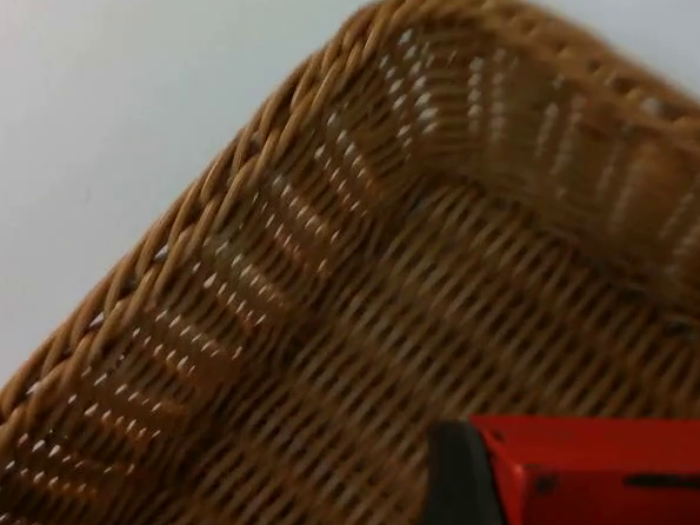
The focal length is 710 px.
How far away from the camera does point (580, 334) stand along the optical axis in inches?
8.75

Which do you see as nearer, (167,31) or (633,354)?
(633,354)

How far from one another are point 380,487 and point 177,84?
0.566 ft

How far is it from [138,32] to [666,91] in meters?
0.20

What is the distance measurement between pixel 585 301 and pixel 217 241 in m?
0.12

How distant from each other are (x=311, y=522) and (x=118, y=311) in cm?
8.7

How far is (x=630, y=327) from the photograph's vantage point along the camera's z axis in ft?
0.72

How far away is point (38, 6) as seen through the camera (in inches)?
12.09

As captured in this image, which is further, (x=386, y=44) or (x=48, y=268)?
(x=48, y=268)

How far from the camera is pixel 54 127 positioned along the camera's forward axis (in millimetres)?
288

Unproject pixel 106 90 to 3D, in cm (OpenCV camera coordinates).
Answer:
(-9.7, -6.8, 28.9)

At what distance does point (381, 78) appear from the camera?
21.0cm

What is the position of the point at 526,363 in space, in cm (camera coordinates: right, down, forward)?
(5.5, 3.1, 22.2)

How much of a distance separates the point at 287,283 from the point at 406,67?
75 mm

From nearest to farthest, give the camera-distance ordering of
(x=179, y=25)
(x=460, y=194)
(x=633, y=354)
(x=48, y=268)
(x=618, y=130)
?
(x=618, y=130)
(x=633, y=354)
(x=460, y=194)
(x=48, y=268)
(x=179, y=25)

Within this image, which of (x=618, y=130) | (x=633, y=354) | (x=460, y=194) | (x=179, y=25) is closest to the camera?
(x=618, y=130)

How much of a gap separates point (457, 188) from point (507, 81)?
1.66 inches

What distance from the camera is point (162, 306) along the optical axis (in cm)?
19.7

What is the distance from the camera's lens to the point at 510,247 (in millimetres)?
234

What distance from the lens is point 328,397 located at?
228 millimetres

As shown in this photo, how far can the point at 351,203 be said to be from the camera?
0.759 ft

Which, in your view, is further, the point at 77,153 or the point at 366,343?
the point at 77,153

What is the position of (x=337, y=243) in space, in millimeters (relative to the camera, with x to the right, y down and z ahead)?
(-4, -6, 234)
